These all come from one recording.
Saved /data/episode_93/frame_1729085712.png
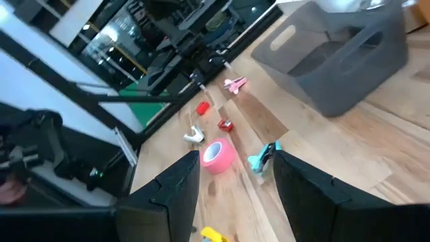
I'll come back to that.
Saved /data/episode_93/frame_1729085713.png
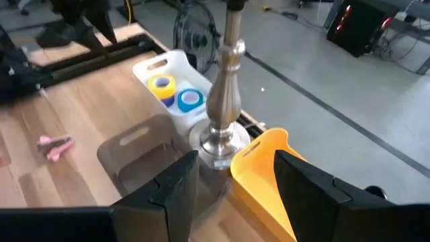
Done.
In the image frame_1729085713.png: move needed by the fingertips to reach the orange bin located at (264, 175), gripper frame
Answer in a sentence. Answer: I'd say 7.8 centimetres right, 19.5 centimetres down and 26.7 centimetres forward.
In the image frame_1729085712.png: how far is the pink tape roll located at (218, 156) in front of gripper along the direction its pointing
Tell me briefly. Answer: 21.9 centimetres along the approach axis.
